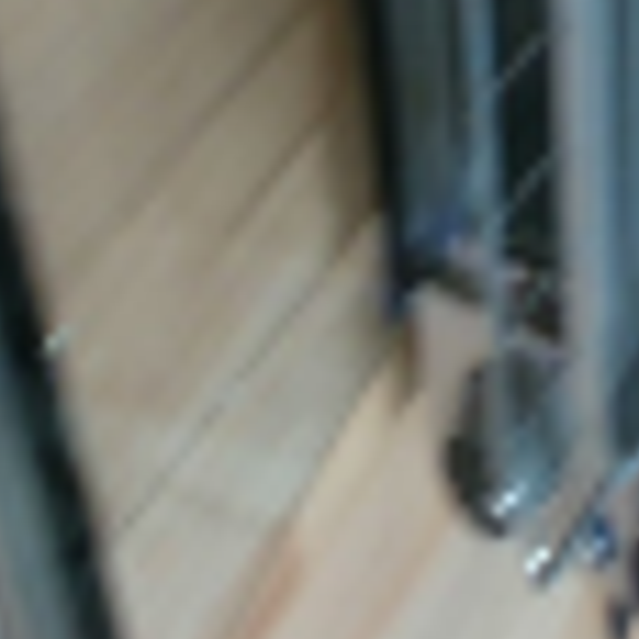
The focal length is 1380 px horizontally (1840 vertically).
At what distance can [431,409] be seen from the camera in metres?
0.52

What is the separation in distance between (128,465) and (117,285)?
1.48 inches

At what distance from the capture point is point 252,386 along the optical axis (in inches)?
16.20

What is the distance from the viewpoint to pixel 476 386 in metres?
0.45

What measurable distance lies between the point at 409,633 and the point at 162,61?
24.7cm

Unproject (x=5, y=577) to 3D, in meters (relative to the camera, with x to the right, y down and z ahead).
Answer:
(-0.070, 0.043, 0.307)

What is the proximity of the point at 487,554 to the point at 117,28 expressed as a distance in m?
0.31

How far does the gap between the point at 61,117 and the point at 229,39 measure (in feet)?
0.20

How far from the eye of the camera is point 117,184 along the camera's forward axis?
1.146 feet

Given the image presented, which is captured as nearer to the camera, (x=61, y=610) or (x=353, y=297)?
(x=61, y=610)

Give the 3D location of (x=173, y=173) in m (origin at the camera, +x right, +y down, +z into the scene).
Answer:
(-0.038, -0.029, 0.366)

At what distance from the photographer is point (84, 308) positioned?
1.137 ft

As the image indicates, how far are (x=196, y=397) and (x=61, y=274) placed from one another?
6.3 centimetres

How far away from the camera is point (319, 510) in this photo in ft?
1.53

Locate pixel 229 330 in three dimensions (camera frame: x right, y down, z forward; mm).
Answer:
(-26, 2, 397)

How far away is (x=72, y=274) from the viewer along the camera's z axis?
0.34m

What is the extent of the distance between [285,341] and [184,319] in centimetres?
5.2

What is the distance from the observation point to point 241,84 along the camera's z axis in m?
0.38

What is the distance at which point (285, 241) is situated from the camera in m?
0.41
